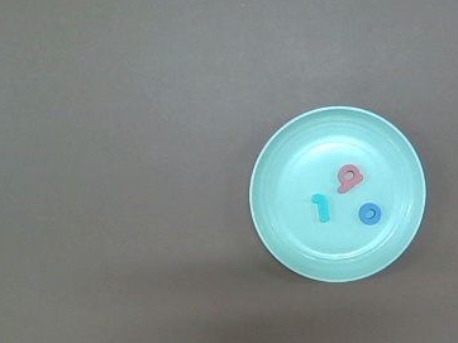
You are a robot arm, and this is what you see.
The physical width of the green plate @ (338, 191) comes out to 7.8 inches.
The green plate @ (338, 191) has a depth from the camera of 22.3 inches.
